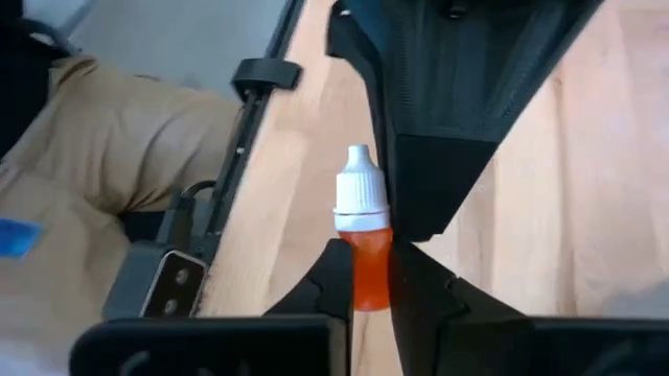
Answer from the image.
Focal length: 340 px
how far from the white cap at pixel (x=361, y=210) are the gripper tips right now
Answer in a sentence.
The white cap at pixel (x=361, y=210) lies roughly 2.1cm from the fingertips.
